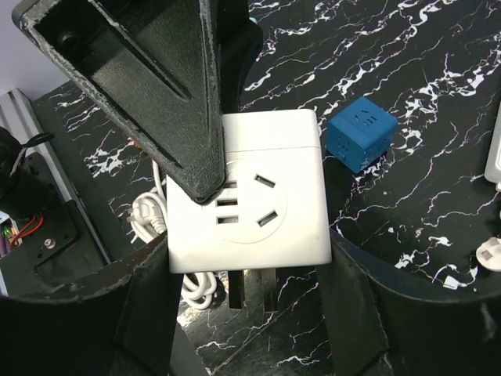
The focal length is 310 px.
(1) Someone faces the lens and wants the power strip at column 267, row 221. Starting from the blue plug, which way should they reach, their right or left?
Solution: right
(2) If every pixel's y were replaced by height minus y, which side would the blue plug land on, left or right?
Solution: right
